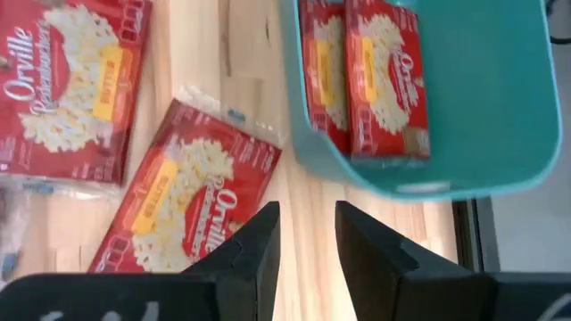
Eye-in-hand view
1. If only the left half of the picture were kept, would the packet at (389, 117) be cropped out?
yes
2. Seen from the wrist camera, if a straight sideways move brings the gripper against the packet at (389, 117), which side of the packet at (389, 117), left or right, gets touched?
left
